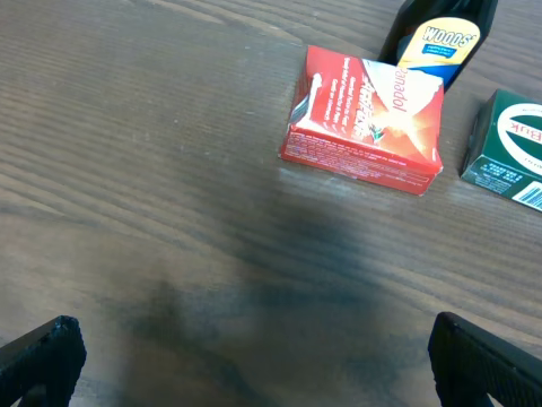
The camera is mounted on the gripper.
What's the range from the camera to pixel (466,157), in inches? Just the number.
9.3

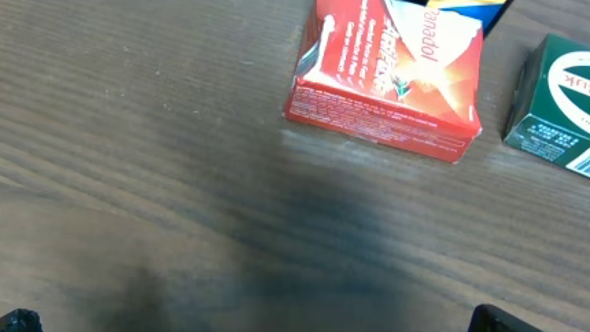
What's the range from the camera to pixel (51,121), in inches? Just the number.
8.0

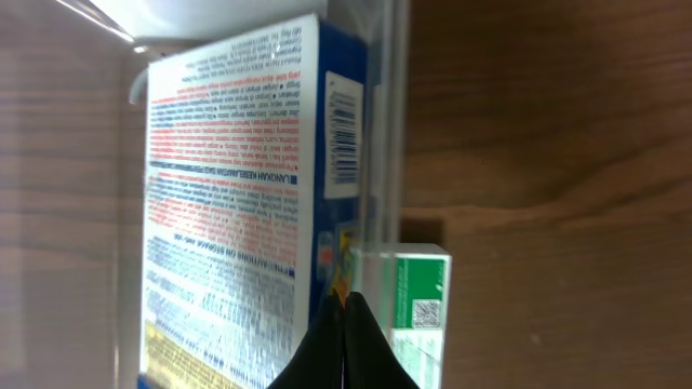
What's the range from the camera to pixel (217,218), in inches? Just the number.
4.9

